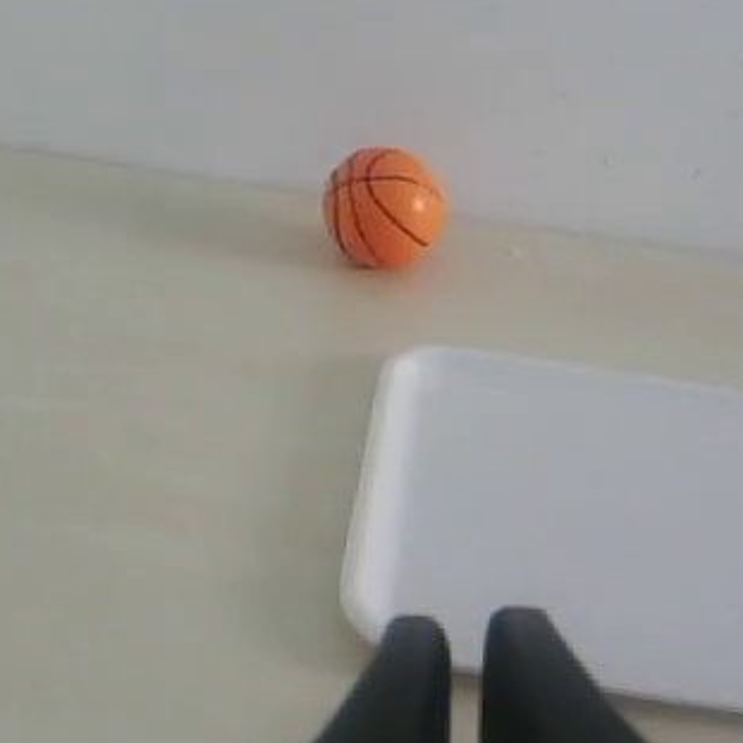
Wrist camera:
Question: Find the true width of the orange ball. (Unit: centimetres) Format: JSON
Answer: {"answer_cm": 6.2}

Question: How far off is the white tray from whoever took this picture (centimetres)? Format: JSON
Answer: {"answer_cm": 44.9}

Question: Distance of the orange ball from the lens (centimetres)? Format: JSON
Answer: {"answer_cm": 58.2}

